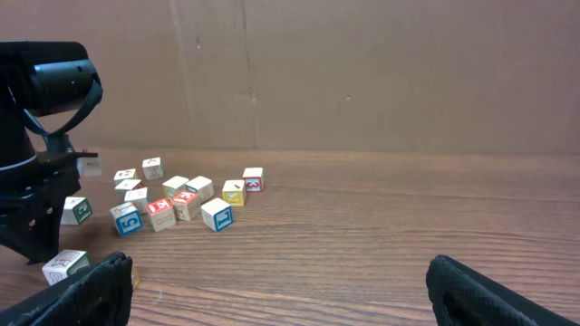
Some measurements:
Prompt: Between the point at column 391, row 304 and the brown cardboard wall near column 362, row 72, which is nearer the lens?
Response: point at column 391, row 304

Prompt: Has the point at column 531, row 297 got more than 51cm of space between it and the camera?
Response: No

